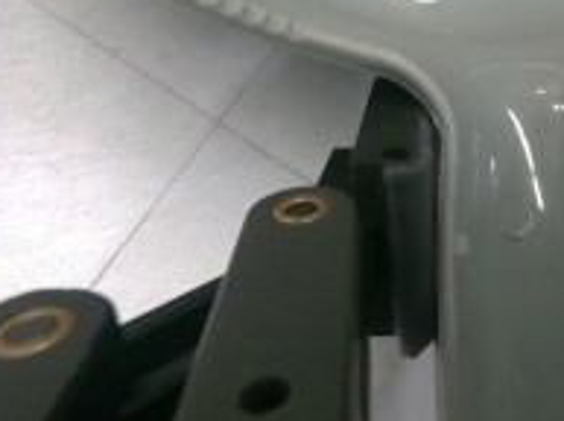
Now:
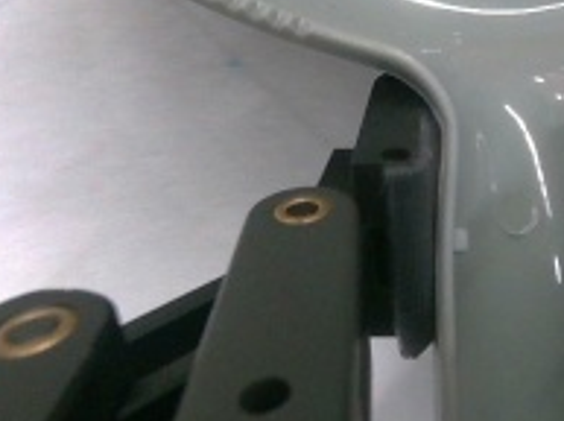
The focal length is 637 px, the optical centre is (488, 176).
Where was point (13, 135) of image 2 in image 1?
out of view
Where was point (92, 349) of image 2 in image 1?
on the gripper
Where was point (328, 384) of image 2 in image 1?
on the gripper
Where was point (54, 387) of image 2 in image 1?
on the gripper
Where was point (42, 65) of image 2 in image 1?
out of view
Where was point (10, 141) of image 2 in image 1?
out of view
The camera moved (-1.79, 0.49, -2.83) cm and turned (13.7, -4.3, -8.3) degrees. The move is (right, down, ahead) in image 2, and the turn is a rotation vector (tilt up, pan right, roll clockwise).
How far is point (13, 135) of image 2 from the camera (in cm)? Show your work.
Same point in image 1: out of view, so can't triangulate
Depth by eye ~ 12.9 cm
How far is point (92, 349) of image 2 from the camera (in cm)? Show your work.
Same point in image 1: it moves with the camera, so can't triangulate
Depth by eye ~ 5.2 cm
